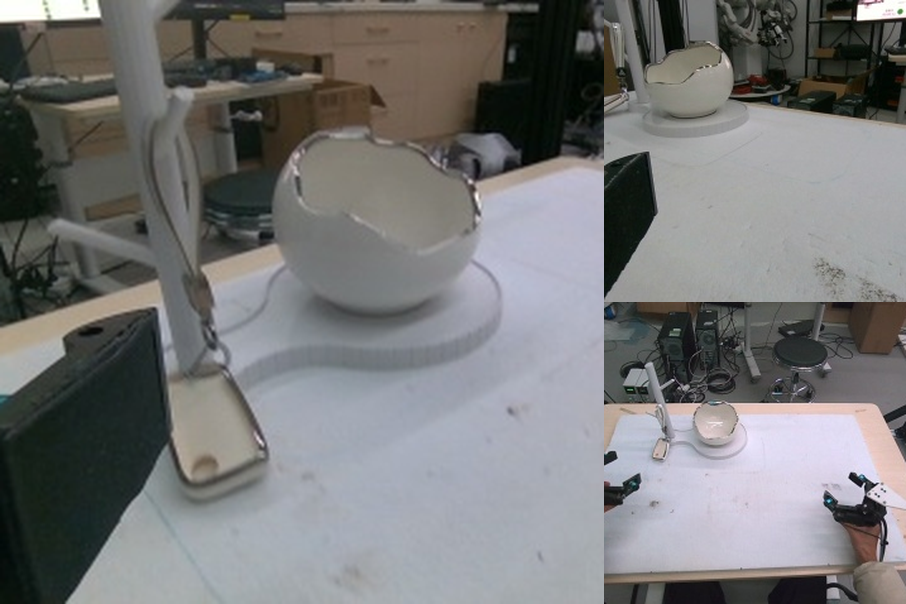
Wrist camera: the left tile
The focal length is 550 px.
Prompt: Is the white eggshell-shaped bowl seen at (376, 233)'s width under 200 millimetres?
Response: Yes

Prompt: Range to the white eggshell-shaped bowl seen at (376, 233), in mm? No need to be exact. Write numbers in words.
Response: Three hundred one millimetres

